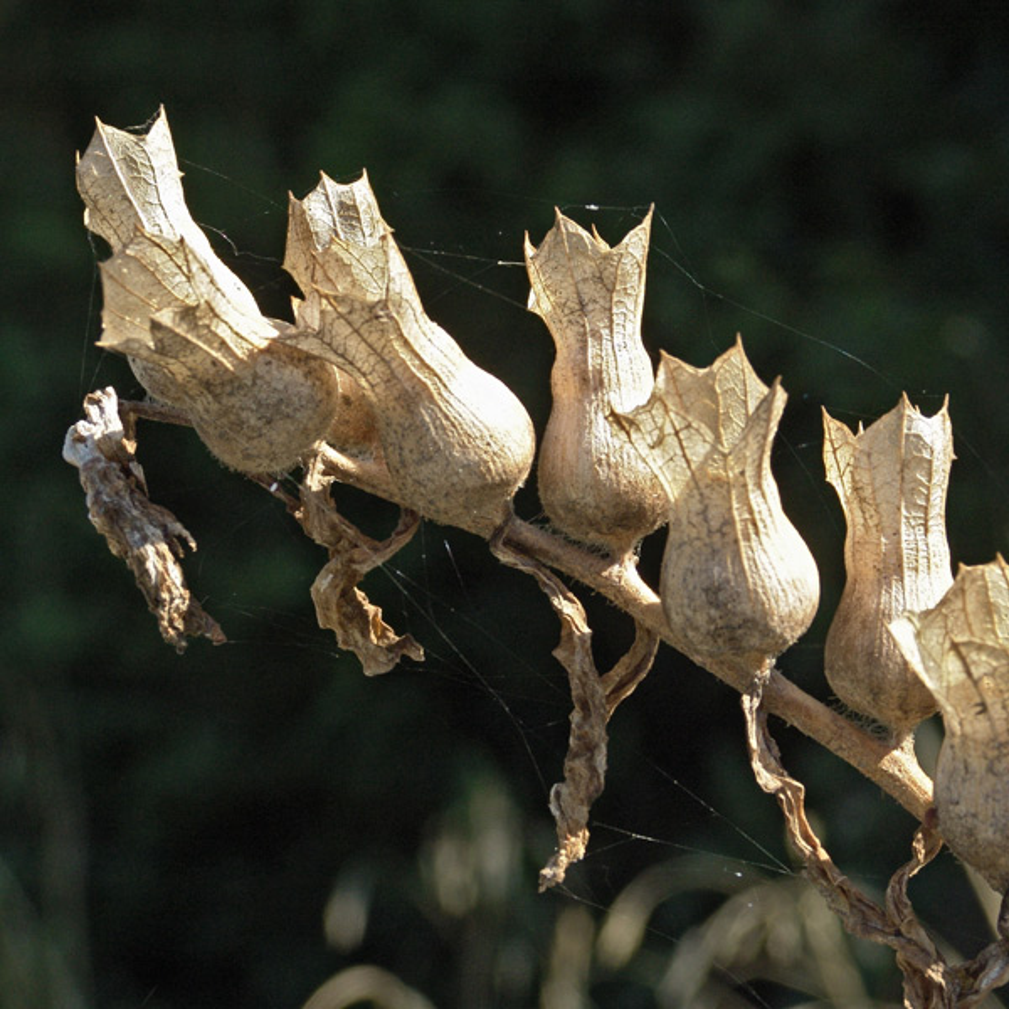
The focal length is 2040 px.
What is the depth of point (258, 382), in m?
0.139
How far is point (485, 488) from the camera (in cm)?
14.2
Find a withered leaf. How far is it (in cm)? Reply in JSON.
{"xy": [137, 520], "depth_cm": 14.3}
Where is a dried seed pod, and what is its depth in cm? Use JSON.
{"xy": [406, 365], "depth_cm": 14.1}
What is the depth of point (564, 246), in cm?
15.0
